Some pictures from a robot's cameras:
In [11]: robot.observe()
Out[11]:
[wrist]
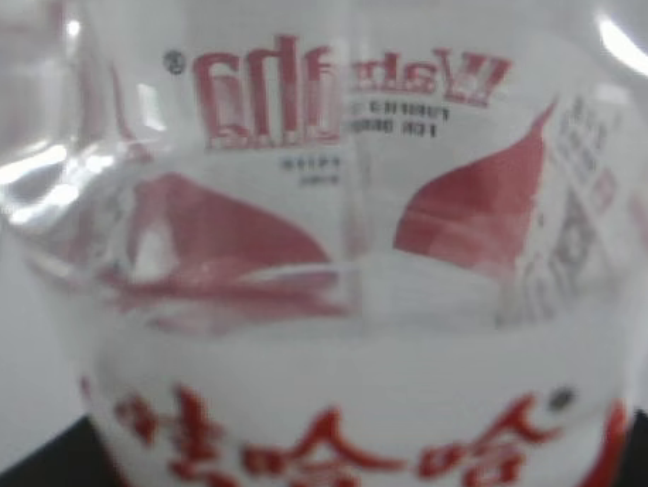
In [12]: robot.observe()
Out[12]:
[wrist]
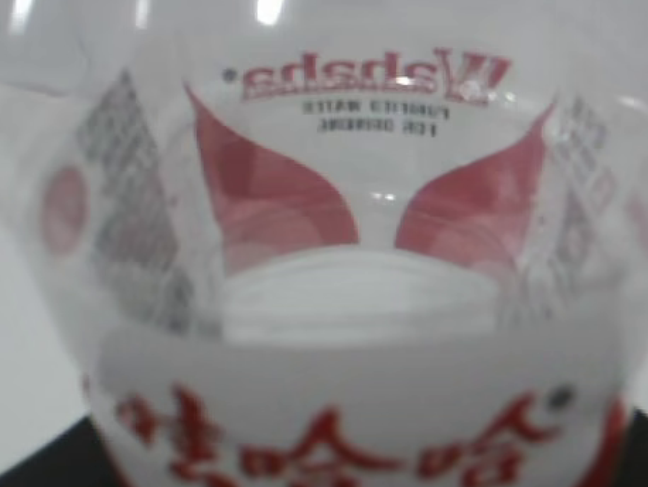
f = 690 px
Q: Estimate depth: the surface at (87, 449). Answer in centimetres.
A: 8.1 cm
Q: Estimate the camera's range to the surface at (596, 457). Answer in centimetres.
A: 7.5 cm
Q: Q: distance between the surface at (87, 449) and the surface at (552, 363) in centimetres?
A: 6.2 cm
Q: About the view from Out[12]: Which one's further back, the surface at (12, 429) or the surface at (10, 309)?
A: the surface at (10, 309)
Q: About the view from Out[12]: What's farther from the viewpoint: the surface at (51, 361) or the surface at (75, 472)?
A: the surface at (51, 361)
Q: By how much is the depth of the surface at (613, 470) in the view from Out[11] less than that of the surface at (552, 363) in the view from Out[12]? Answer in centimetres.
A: 2.6 cm
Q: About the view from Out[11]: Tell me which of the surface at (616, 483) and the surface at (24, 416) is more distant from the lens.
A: the surface at (24, 416)
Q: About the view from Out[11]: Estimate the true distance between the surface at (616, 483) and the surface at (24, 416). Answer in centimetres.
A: 33.4 cm
